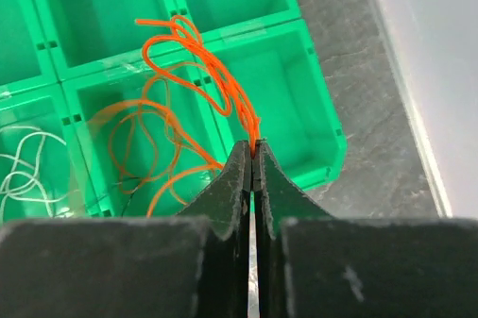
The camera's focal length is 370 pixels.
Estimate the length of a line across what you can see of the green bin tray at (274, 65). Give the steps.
Real span ≈ 18.2 cm
Edges: (255, 32), (309, 188)
Apparent span = sqrt((309 - 255)^2 + (188 - 32)^2) = 165 px
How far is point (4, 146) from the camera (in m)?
0.371
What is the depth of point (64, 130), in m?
0.321
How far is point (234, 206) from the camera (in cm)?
8.5
